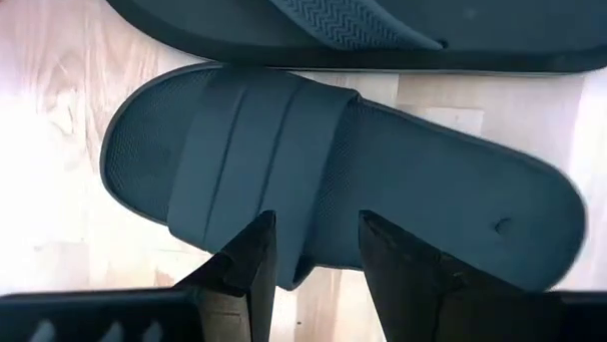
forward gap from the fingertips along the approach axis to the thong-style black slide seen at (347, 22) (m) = 0.055
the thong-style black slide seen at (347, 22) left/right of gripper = right
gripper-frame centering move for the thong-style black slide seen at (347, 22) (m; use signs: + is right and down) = [0.015, -0.065]
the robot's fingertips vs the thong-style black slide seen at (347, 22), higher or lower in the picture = lower
